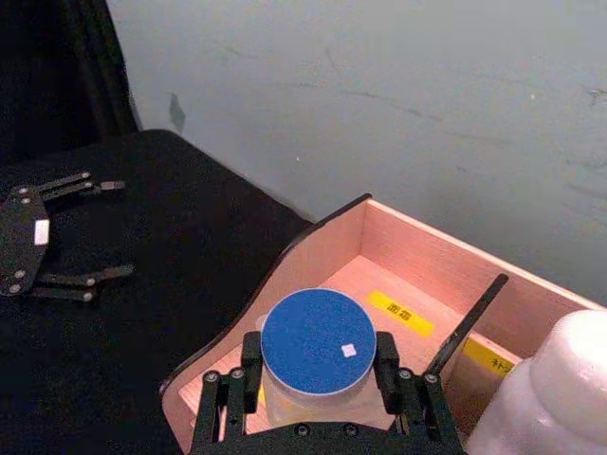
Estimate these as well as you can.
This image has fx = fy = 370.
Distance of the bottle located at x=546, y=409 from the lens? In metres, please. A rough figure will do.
0.12m
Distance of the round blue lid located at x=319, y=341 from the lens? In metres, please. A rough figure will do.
0.15m
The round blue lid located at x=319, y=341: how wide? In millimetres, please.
45mm
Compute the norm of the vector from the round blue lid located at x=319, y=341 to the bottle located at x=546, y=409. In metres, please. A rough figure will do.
0.08m
